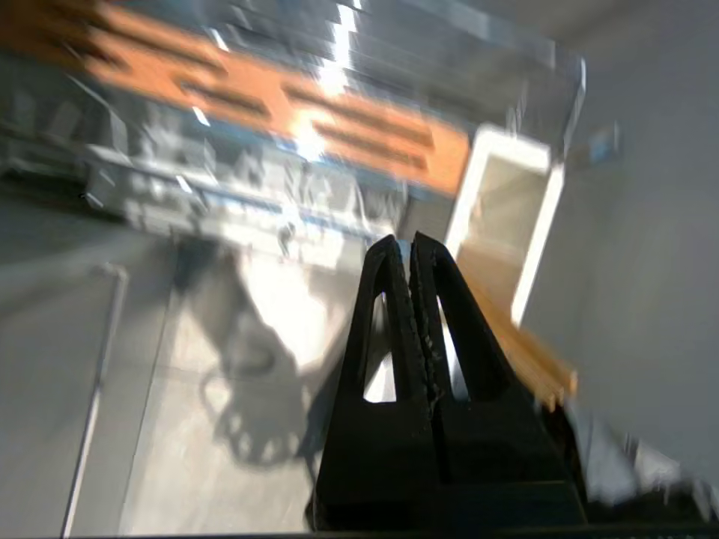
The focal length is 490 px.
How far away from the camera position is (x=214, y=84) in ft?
1.168

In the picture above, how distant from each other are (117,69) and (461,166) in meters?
0.263

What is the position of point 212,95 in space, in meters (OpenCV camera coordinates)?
(-0.107, -0.127, 0.359)

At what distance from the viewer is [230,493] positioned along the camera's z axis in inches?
38.68

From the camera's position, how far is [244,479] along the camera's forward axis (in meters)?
0.981

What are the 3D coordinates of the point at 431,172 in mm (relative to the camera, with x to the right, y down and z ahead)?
(58, -78, 391)

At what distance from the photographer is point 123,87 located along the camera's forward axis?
35.7cm

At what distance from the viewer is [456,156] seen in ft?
1.276

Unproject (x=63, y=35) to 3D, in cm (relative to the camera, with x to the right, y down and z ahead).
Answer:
(-20.2, -15.9, 33.6)

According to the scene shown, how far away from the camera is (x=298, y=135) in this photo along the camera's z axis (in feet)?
1.236

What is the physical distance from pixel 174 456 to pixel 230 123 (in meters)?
0.787

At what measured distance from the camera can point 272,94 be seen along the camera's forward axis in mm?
366

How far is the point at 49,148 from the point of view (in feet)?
1.251

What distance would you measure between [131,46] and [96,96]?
50 mm

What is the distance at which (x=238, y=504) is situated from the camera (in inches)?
39.05
